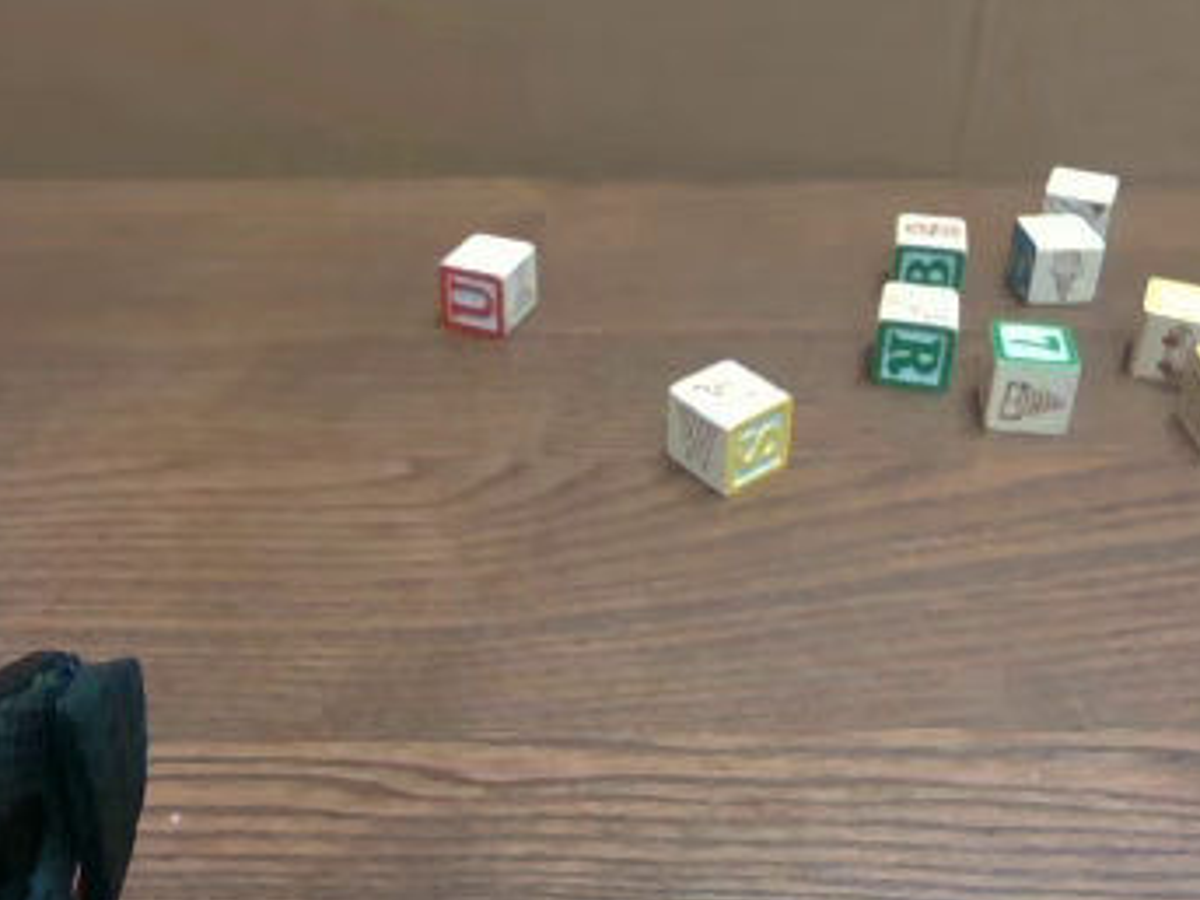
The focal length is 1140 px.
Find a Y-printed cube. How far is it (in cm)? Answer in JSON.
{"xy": [732, 414], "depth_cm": 37.8}
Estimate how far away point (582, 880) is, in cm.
26.4
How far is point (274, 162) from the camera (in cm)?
65.5
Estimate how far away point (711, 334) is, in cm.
48.2
